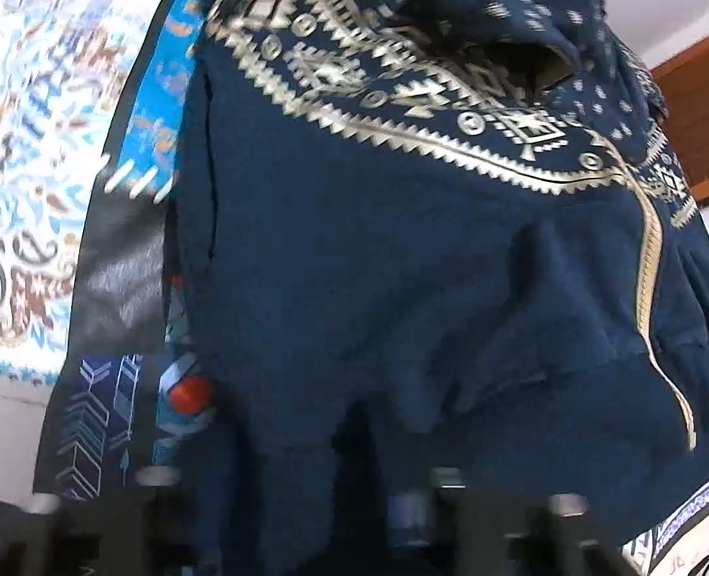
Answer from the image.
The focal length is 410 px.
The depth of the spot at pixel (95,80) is 12.4 centimetres.
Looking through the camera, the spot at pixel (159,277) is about 13.5 centimetres away.
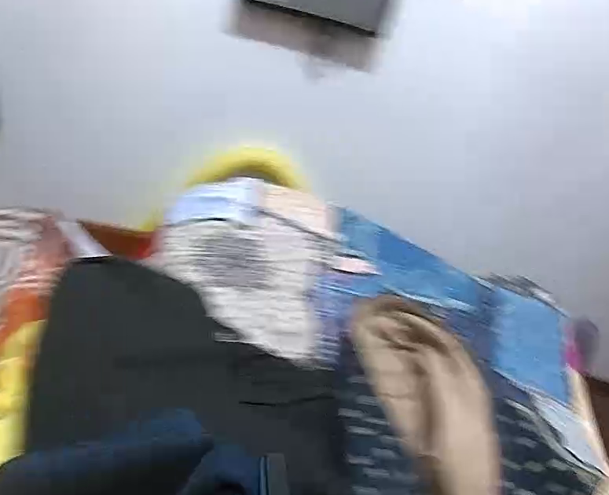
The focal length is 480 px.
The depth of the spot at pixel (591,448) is 65.0 centimetres.
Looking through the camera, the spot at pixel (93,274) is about 42.0 centimetres away.
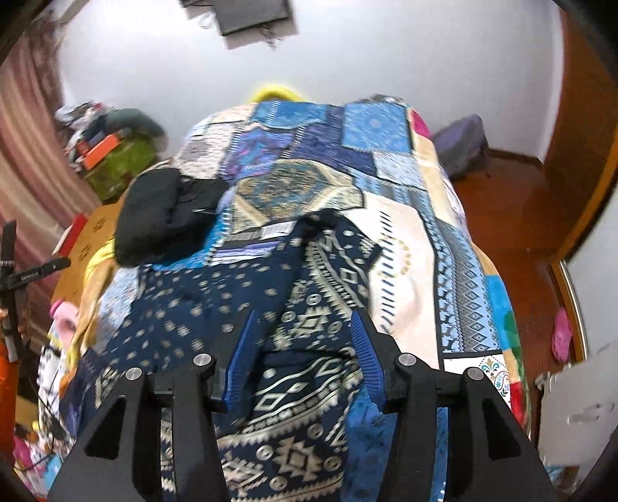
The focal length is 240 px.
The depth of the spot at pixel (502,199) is 102.3 centimetres.
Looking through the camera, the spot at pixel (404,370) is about 6.9 centimetres away.
